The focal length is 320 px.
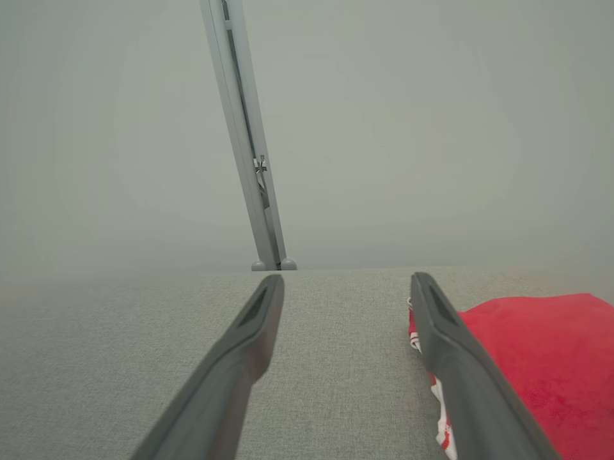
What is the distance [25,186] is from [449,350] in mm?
1107

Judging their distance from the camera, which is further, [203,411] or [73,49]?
[73,49]

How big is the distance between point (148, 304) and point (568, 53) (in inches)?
31.69

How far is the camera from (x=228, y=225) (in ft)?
2.620

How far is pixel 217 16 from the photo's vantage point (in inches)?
24.32

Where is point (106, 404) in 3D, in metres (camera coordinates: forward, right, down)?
(0.300, -0.180, 0.158)

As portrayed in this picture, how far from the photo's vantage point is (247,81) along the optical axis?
66.3cm

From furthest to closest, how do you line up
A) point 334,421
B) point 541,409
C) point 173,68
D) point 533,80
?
point 173,68 → point 533,80 → point 334,421 → point 541,409

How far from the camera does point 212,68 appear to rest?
0.656 m

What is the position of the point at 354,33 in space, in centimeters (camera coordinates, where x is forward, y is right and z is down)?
(58.0, 8.9, -36.8)

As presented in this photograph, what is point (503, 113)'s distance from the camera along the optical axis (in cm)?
57.0

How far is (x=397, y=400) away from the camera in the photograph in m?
0.257

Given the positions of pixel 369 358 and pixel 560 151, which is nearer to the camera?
pixel 369 358

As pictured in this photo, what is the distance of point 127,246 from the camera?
0.887 metres

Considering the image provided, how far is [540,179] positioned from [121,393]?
760 mm

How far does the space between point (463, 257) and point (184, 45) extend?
75.0 cm

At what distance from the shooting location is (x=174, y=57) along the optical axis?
2.171 ft

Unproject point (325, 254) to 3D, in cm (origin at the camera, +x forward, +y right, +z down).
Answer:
(79.1, 4.7, 6.3)

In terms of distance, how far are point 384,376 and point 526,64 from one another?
0.602 metres

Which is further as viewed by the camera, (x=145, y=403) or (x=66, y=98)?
(x=66, y=98)

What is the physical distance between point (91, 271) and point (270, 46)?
2.580ft

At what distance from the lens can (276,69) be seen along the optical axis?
25.18 inches

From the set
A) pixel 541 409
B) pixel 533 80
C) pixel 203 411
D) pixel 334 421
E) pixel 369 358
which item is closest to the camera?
pixel 203 411
